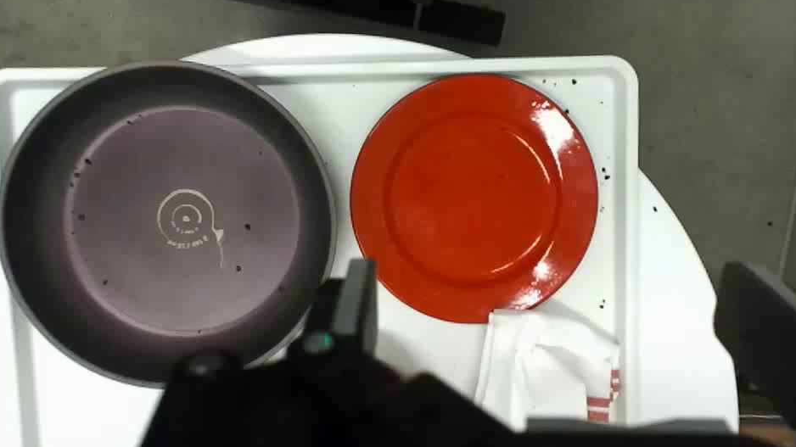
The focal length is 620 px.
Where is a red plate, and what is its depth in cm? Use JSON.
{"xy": [475, 198], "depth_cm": 64.9}
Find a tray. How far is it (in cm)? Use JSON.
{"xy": [625, 248], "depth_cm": 66.7}
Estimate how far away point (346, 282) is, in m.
0.141
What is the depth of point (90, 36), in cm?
133.5
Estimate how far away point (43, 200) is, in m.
0.597
